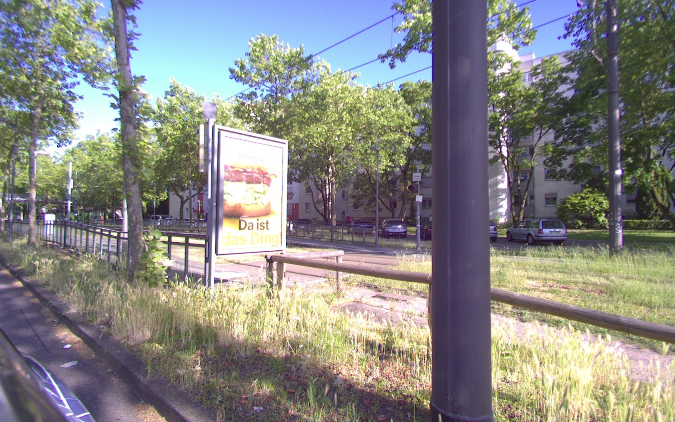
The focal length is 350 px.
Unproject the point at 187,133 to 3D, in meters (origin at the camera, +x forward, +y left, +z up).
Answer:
(28.63, 11.80, 6.02)

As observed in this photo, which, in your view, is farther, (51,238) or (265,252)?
(51,238)

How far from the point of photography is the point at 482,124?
1948mm

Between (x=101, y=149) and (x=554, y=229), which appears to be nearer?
(x=554, y=229)

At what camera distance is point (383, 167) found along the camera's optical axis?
31.8m

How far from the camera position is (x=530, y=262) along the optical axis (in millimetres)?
10089

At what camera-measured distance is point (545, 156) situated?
32400 mm

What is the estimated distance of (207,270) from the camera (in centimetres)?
918

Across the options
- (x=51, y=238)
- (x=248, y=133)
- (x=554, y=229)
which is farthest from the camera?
(x=554, y=229)

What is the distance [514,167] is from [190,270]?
32763 millimetres

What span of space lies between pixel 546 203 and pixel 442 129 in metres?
42.8

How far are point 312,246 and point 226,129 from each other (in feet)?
36.7

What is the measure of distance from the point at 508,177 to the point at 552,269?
82.3 ft

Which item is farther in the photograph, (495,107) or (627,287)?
(627,287)

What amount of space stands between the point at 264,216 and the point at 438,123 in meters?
4.31

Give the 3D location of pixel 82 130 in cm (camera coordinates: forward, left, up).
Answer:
(2429, 1730, 534)

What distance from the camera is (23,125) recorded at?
20602 millimetres

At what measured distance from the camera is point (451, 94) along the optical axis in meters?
1.97

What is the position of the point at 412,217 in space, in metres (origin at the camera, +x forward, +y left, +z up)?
(45.04, -10.34, -0.91)

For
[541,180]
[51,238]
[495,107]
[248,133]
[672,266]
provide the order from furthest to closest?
[541,180] > [51,238] > [672,266] > [248,133] > [495,107]

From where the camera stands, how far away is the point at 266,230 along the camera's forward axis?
595cm

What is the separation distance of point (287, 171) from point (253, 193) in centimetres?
85

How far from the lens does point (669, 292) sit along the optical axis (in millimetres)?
5870
